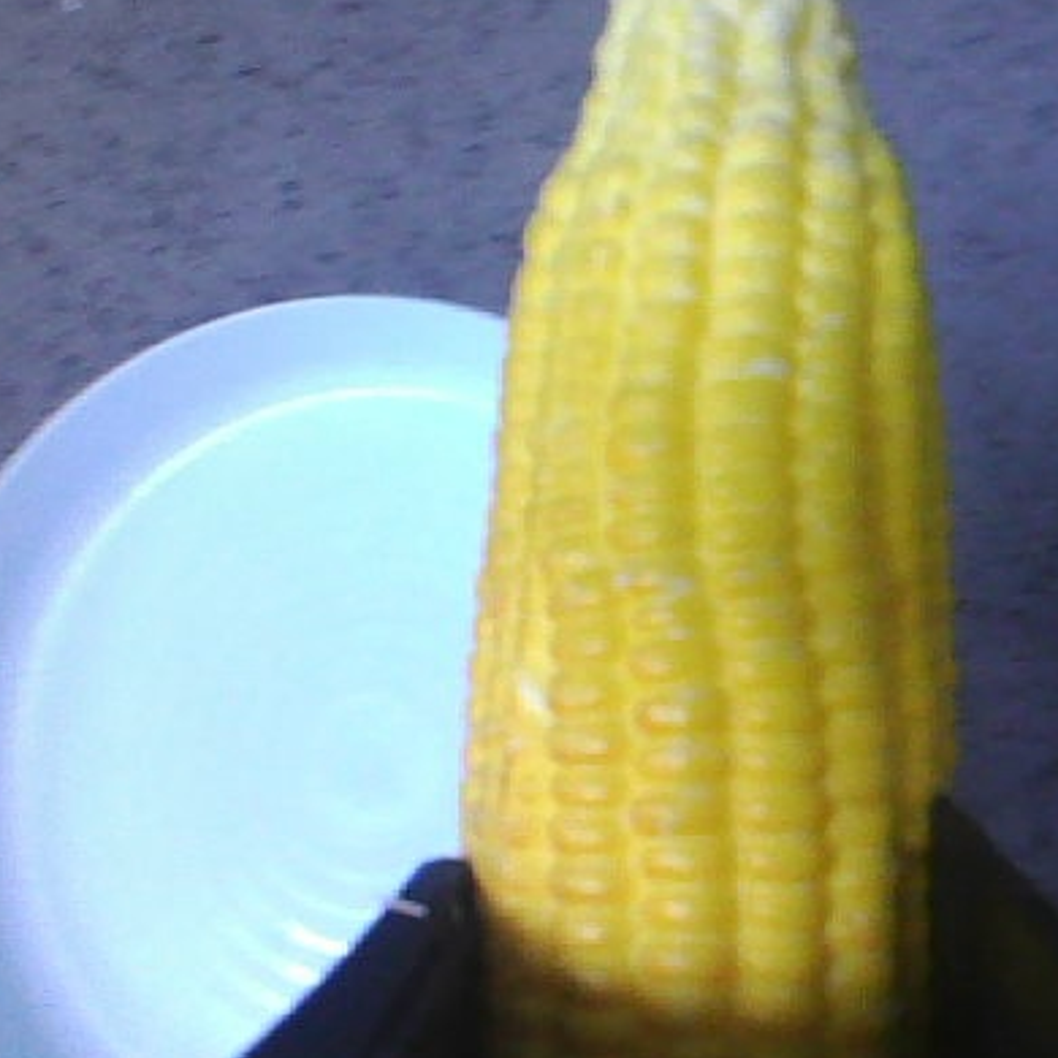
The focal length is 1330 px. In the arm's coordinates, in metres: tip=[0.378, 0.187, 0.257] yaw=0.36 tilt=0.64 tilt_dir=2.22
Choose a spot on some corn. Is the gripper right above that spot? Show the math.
Corn: pixel (709, 755)
Where the gripper would land: (720, 953)
Error right in the image ≈ 0.003 m
Error up in the image ≈ 0.015 m
Image right, in the arm's axes = (cos(yaw), sin(yaw)) = (cos(0.36), sin(0.36)) = (0.936, 0.352)
Image up, in the arm's axes = (-sin(yaw), cos(yaw)) = (-0.352, 0.936)
Move = error right * image right + error up * image up = 0.003 * (0.936, 0.352) + 0.015 * (-0.352, 0.936) = (-0.002, 0.015) m
New position = tip + move = (0.378, 0.187) + (-0.002, 0.015) = (0.376, 0.202) m
Distance to move = sqrt((-0.002)^2 + 0.015^2) = 0.015 m
Lined up (within 0.02 m)? 0.015 < 0.02, so yes
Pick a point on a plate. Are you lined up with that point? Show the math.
Plate: pixel (180, 725)
Where the gripper would land: (720, 953)
Error right in the image ≈ -0.138 m
Error up in the image ≈ 0.045 m
Image right, in the arm's axes = (cos(yaw), sin(yaw)) = (cos(0.36), sin(0.36)) = (0.936, 0.352)
Image up, in the arm's axes = (-sin(yaw), cos(yaw)) = (-0.352, 0.936)
Move = error right * image right + error up * image up = -0.138 * (0.936, 0.352) + 0.045 * (-0.352, 0.936) = (-0.145, -0.006) m
New position = tip + move = (0.378, 0.187) + (-0.145, -0.006) = (0.233, 0.181) m
Distance to move = sqrt((-0.145)^2 + (-0.006)^2) = 0.145 m
Lined up (within 0.02 m)? 0.145 >= 0.02, so no
